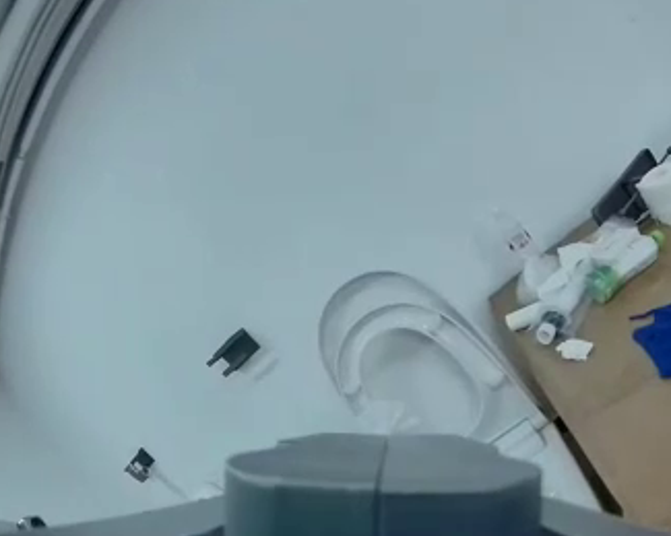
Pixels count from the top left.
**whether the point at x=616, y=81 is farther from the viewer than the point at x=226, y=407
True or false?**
false

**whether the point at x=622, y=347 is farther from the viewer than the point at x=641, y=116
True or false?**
false

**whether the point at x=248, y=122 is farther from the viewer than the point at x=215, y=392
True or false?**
false

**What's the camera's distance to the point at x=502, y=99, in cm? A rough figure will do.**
79

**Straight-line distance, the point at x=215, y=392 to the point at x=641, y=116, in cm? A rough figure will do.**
183

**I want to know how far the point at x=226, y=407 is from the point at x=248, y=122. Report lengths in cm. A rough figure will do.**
110

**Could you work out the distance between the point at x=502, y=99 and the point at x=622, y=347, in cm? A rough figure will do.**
76

